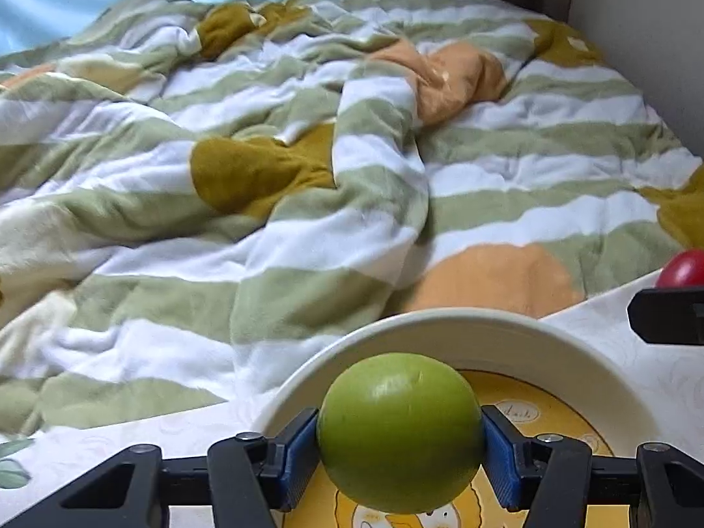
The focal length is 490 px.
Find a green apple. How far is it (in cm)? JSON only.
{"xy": [398, 424], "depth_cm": 11.6}
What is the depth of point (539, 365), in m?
0.222
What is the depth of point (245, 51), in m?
0.730
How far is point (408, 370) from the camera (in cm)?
12.4
